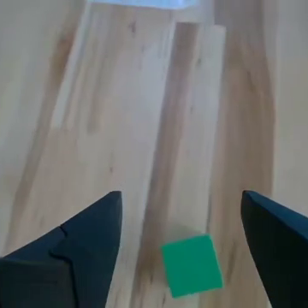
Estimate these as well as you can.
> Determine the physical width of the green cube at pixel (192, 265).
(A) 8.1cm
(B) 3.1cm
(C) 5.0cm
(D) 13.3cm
B
